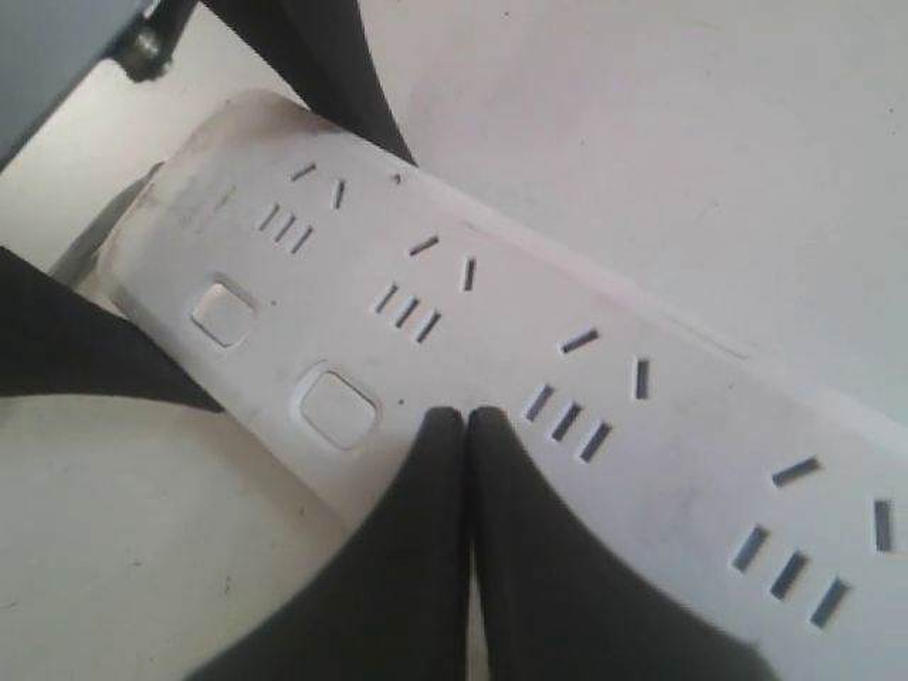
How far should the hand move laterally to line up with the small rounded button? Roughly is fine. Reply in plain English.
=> Around 2 centimetres left.
